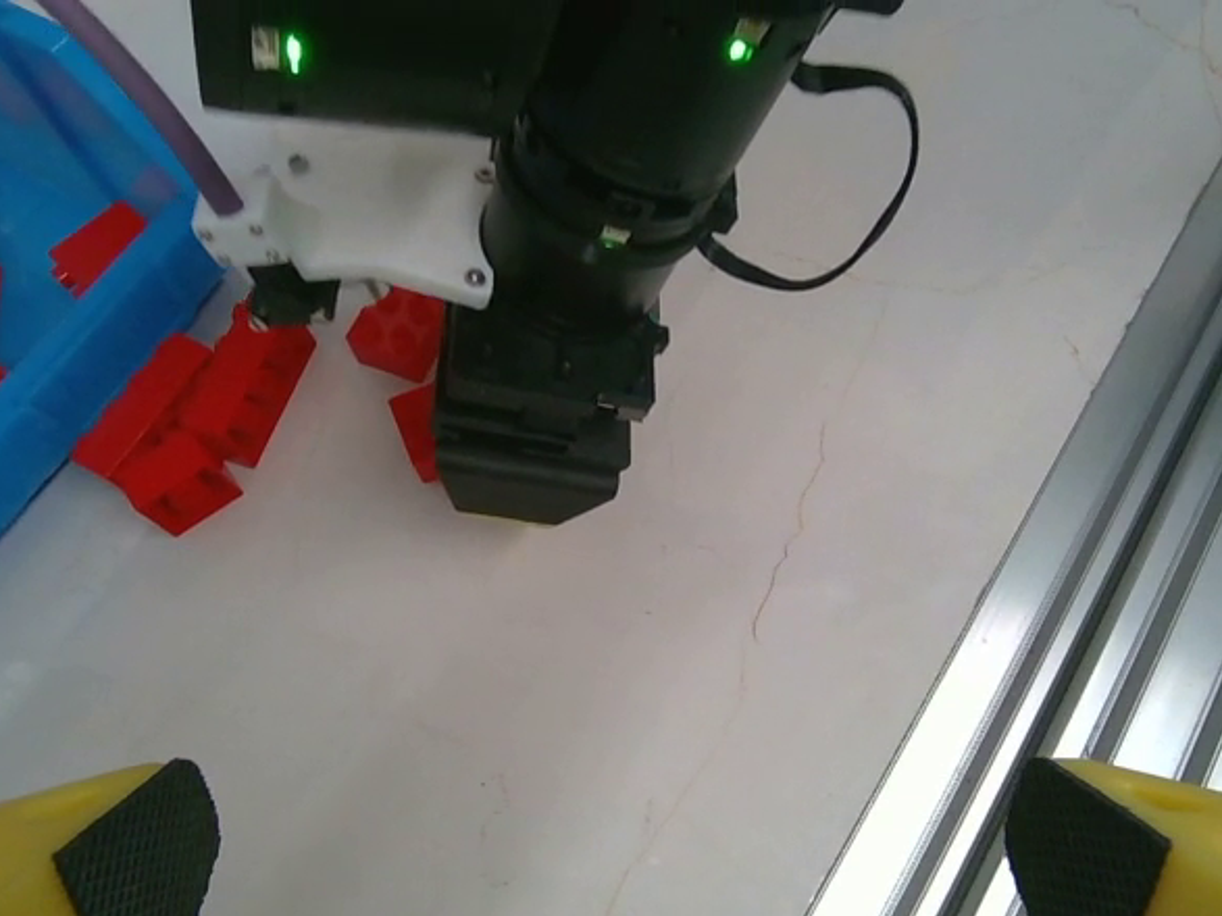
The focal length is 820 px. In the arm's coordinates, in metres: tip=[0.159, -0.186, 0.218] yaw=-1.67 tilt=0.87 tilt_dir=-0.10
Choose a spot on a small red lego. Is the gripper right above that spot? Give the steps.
Small red lego: at (82, 255)
Where the gripper would land: (616, 841)
Error right in the image ≈ -0.216 m
Error up in the image ≈ 0.226 m
Image right, in the arm's axes = (cos(yaw), sin(yaw)) = (cos(-1.67), sin(-1.67)) = (-0.099, -0.995)
Image up, in the arm's axes = (-sin(yaw), cos(yaw)) = (0.995, -0.099)
Move = error right · image right + error up · image up = -0.216 · (-0.099, -0.995) + 0.226 · (0.995, -0.099) = (0.246, 0.193) m
New position = tip + move = (0.159, -0.186) + (0.246, 0.193) = (0.405, 0.007) m
Length of the move = √(0.246² + 0.193²) = 0.313 m
Lined up (within 0.02 m)? 0.313 ≥ 0.02, so no
